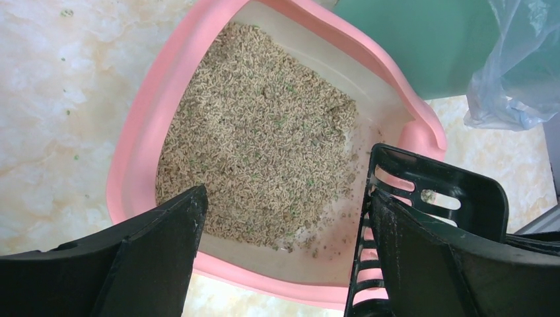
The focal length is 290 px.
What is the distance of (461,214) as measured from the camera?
0.622 feet

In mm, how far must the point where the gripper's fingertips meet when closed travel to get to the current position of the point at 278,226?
243

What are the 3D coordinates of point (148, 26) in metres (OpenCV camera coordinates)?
(-0.156, -0.151, 0.324)

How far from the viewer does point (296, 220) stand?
1.276 feet

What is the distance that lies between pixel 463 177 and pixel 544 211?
61.5cm

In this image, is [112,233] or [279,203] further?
[279,203]

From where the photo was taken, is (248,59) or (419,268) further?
(248,59)

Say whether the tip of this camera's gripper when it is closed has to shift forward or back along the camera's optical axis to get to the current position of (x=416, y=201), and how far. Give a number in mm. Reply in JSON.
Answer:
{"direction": "forward", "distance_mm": 35}

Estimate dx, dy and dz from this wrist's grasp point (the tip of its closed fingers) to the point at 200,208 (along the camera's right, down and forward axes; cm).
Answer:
(-4.1, 0.5, -0.9)

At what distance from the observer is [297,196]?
38.2cm

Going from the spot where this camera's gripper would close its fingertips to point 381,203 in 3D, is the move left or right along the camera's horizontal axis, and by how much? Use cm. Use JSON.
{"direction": "right", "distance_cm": 4.4}

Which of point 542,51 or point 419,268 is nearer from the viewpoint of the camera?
point 419,268

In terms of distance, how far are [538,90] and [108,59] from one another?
0.415 meters

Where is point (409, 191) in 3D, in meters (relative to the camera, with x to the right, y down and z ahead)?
(0.080, 0.022, 0.184)

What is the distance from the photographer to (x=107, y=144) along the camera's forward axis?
0.313 metres

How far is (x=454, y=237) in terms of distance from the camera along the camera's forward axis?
8.4 centimetres

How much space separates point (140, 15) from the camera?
321 millimetres

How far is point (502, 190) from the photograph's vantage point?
17.7 cm

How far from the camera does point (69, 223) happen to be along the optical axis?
0.302 metres

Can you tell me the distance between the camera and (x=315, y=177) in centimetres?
39.2

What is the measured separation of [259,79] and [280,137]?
0.251 feet

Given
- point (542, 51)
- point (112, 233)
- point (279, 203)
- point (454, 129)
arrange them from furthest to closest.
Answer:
point (454, 129) → point (279, 203) → point (542, 51) → point (112, 233)

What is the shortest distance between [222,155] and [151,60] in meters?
0.135

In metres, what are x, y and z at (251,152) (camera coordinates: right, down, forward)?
(-0.042, -0.008, 0.357)

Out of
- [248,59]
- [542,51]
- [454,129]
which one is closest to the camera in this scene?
[542,51]

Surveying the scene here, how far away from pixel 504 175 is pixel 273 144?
19.03 inches

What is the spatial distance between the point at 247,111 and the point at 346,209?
7.92 inches
